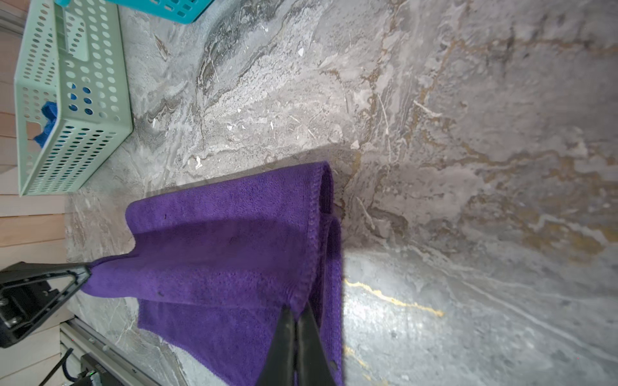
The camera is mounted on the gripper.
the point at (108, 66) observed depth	32.5 cm
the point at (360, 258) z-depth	14.8 cm
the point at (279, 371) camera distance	6.1 cm
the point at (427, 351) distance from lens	12.7 cm
